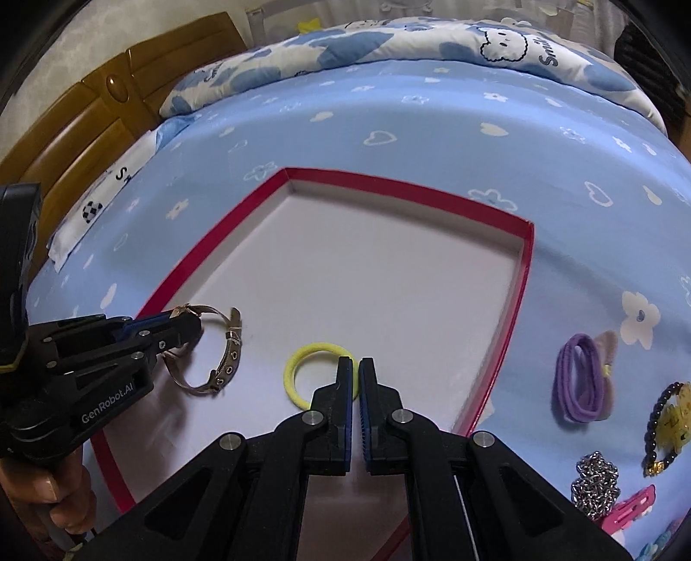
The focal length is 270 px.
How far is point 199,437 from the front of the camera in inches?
4.90

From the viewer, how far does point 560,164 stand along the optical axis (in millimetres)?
190

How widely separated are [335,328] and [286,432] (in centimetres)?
8.3

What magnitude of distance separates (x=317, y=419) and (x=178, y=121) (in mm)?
1039

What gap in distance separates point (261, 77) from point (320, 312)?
3.123ft

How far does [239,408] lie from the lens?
0.132 metres

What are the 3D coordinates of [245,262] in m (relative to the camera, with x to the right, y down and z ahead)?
(-0.083, -0.027, 0.198)

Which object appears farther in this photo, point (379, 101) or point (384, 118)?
point (379, 101)

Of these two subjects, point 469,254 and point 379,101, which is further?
point 379,101

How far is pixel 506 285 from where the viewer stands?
138 mm

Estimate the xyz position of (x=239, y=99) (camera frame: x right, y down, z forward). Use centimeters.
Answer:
(-35.3, -63.0, 62.3)

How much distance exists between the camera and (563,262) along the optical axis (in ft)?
0.447

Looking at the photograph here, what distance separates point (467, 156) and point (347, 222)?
0.143 metres

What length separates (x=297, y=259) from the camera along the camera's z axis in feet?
0.608

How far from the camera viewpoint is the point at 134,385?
0.087 metres

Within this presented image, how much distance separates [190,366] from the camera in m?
0.154

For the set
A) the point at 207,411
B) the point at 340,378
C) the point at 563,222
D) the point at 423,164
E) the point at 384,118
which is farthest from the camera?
the point at 384,118

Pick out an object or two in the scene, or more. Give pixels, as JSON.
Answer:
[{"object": "soft yellow hair tie", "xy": [318, 374]}]
